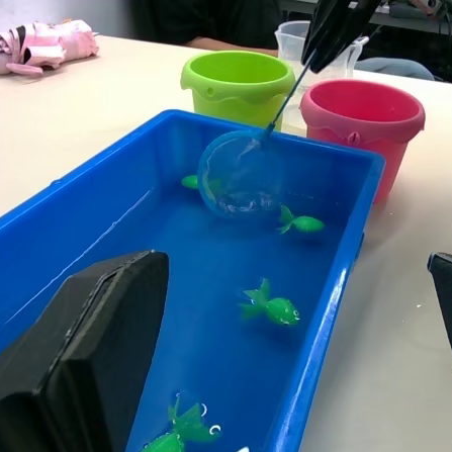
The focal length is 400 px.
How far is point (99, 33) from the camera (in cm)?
87.2
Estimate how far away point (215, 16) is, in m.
0.967
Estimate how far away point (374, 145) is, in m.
0.326
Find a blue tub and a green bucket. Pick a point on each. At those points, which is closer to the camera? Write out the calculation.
Blue tub: pixel (123, 202), depth ≈ 30.8 cm
Green bucket: pixel (243, 86), depth ≈ 35.5 cm
Comparison: 30.8 < 35.5
Answer: blue tub
